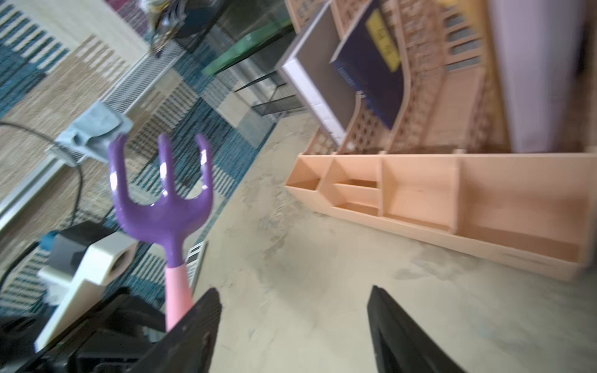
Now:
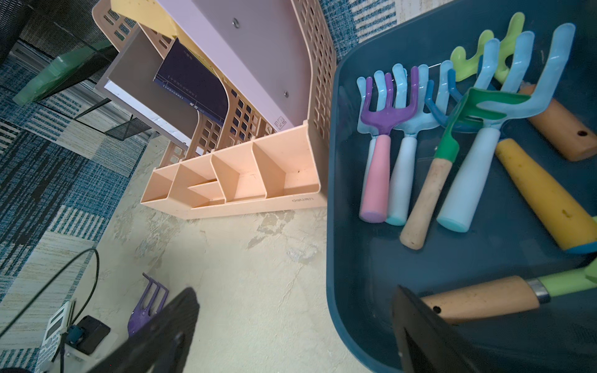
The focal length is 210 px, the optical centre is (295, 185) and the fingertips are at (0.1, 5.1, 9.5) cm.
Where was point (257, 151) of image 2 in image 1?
[459, 169]
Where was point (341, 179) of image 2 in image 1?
out of view
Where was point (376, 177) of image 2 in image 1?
out of view
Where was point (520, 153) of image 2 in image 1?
out of view
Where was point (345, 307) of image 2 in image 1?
out of view
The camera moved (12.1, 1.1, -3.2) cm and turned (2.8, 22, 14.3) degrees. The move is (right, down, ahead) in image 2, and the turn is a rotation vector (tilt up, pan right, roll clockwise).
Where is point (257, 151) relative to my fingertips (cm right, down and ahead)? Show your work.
In image 1: (459, 169)
Lens distortion: small
Without the rotation = (459, 169) rotated by (-2.8, -22, -14.3) degrees = (350, 157)
Disparity in x = 350 - 257 = 93 px
Pixels from centre = 350 - 295 = 55 px
Depth = (focal length * move right - pixels from centre * move ahead) / disparity = (210 * 12.1 - 55 * (-3.2)) / 93 = (2541 - (-176)) / 93 = 2717 / 93 = 29.2 cm
Right of the camera ~ -5.2 cm
Down from the camera ~ -4.4 cm
Offset = (right, down, depth) - fingertips = (-5.2, -4.4, 29.2) - (0.1, 5.1, 9.5) = (-5.3, -9.5, 19.7) cm
Between the fingers? no
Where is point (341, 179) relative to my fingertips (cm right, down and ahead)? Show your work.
In image 1: out of view, so can't triangulate
Estimated depth ~ 24.0 cm
Right of the camera = (x - centre x) * depth / focal length = (341 - 295) * 24.0 / 210 = 5.3 cm
Down from the camera = (y - centre y) * depth / focal length = (179 - 185) * 24.0 / 210 = -0.7 cm
Offset = (right, down, depth) - fingertips = (5.3, -0.7, 24.0) - (0.1, 5.1, 9.5) = (5.2, -5.8, 14.5) cm
Between the fingers? no
